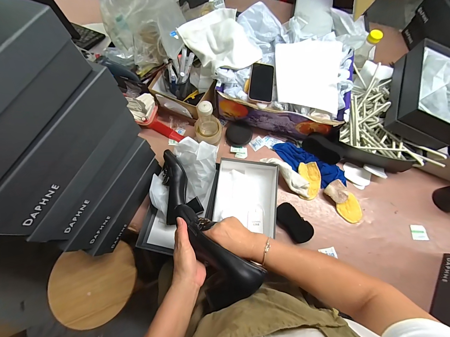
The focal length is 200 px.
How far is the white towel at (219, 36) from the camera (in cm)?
63.2
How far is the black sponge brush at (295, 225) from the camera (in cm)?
60.7
